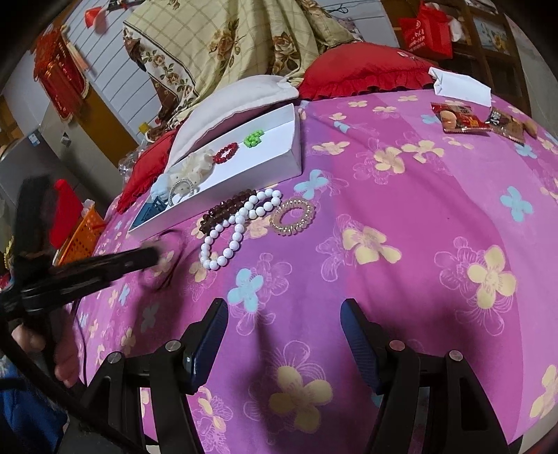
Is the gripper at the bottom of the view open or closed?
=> It is open
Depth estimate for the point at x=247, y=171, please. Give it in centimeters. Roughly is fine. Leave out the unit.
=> 23
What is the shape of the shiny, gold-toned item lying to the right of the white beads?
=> A round ring
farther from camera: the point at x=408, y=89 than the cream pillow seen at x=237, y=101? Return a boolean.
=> False
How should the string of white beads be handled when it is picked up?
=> Grasp it gently and lift it slowly so that the string is not strained or snagged on nearby items.
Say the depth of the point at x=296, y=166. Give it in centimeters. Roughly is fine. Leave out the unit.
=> 22
